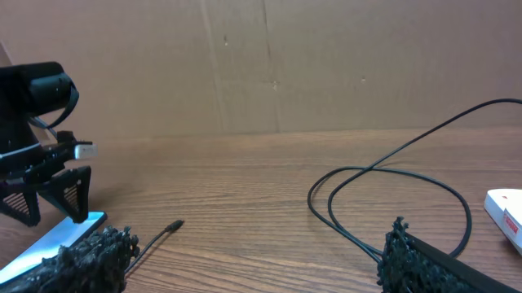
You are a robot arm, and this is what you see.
<question>What depth would a depth sensor at the camera report for the phone at (x=68, y=233)?</question>
<answer>Approximately 40.7 centimetres</answer>
<question>what sideways move puts the gripper in line with the phone at (x=68, y=233)?</question>
<answer>Left by 29.8 centimetres</answer>
